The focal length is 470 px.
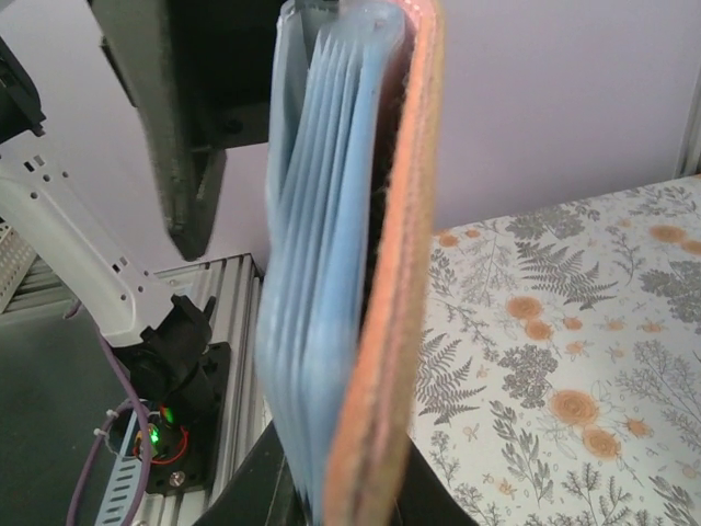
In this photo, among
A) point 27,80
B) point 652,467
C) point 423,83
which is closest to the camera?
point 423,83

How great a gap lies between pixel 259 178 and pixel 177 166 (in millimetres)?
613

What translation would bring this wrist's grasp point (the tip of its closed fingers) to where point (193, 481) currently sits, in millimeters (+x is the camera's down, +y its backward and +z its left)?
(182, -361, 154)

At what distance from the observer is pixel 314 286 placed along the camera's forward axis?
6.0 centimetres

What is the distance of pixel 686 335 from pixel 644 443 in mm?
149

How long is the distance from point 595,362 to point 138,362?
0.462m

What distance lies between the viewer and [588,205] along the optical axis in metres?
0.729

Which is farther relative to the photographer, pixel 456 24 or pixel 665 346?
pixel 456 24

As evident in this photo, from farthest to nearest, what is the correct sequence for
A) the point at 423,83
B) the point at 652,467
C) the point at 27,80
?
the point at 652,467, the point at 27,80, the point at 423,83

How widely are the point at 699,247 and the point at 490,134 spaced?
30.8 centimetres

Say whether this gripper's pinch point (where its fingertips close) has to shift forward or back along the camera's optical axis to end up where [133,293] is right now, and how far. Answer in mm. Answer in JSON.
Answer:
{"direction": "forward", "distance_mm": 318}

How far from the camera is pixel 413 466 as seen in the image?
6.7 cm

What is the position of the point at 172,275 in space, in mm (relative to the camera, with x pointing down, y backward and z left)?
(21, -785, 303)

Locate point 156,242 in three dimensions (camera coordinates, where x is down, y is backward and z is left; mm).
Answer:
(-34, -762, 322)

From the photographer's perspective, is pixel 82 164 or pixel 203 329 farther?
pixel 82 164

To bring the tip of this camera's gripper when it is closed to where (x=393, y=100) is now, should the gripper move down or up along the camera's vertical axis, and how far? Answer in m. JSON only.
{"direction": "up", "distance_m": 0.058}

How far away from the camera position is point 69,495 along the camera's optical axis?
1.560 feet

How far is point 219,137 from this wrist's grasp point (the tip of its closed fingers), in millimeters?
114

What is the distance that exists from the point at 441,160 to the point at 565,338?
12.87 inches

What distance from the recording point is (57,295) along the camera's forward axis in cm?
80.1

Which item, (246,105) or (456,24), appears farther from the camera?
(456,24)

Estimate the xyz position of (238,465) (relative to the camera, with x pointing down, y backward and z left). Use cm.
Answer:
(20.8, -47.6, 11.6)

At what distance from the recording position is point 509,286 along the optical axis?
616mm

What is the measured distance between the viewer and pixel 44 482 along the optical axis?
49.4cm

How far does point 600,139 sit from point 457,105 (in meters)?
0.240

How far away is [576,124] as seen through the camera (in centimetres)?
71.8

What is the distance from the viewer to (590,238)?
665 millimetres
